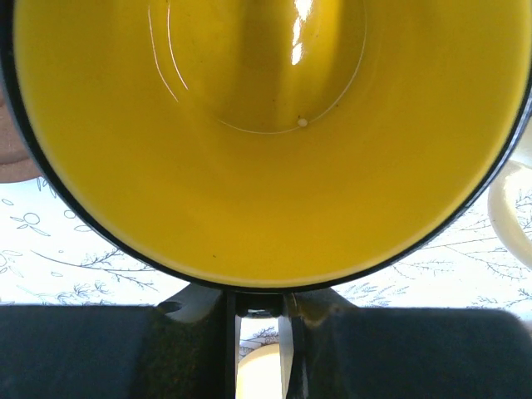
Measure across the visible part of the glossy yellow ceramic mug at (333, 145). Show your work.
Actual span ≈ 10.4 cm
Edges: (29, 145), (512, 145)
Apparent span = 512 − 29 = 483 px
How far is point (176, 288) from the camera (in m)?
0.21
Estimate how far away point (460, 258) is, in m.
0.21
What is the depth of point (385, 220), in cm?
8.4
